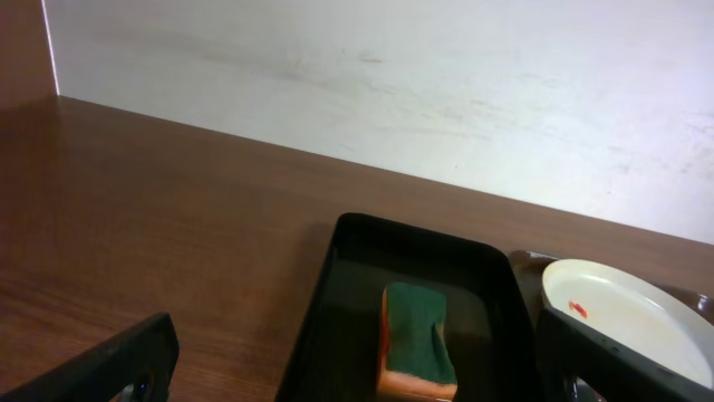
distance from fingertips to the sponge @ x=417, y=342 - 20.4 cm.
